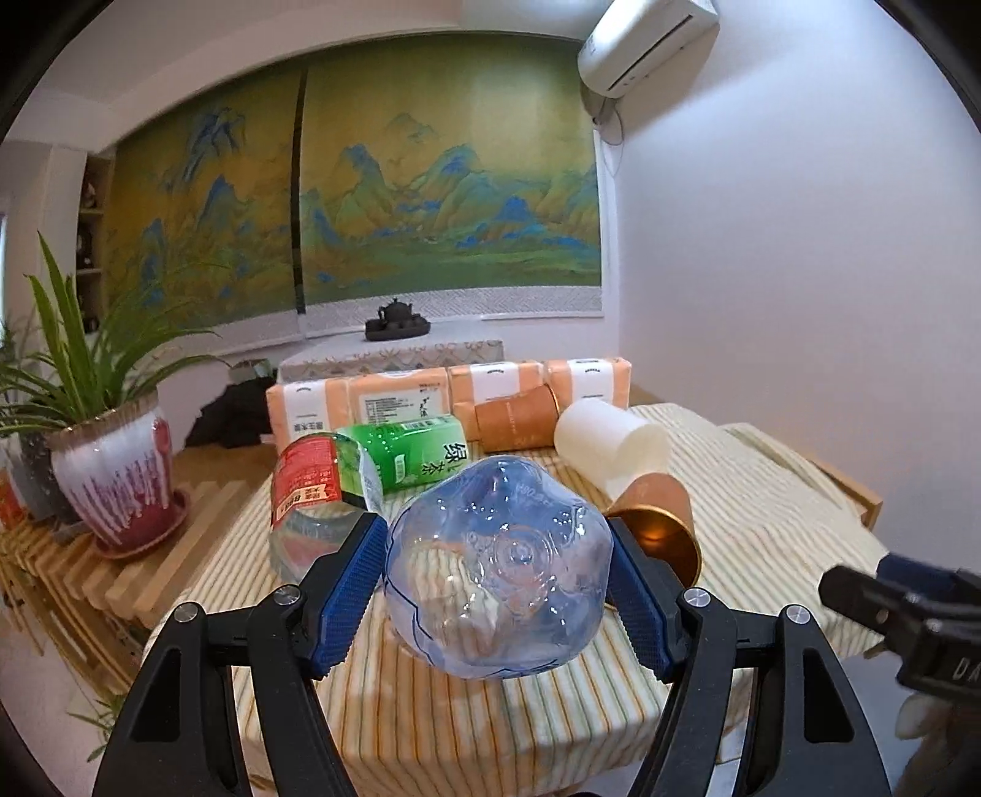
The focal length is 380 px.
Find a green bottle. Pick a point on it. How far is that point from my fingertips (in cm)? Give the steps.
Where the fingertips would meet: pixel (491, 515), depth ≈ 13.1 cm
Green bottle: pixel (427, 449), depth ≈ 33.9 cm
Forward = object depth - fingertip depth = 33.9 - 13.1 = 20.8 cm
Right of the fingertips ≈ -5.9 cm
Down from the fingertips ≈ -0.6 cm
Distance = √(forward² + right² + down²) = √(20.8² + (-5.9)² + (-0.6)²) = 21.6 cm
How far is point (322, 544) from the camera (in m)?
0.19
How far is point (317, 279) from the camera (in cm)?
160.7
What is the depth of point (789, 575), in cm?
19.1
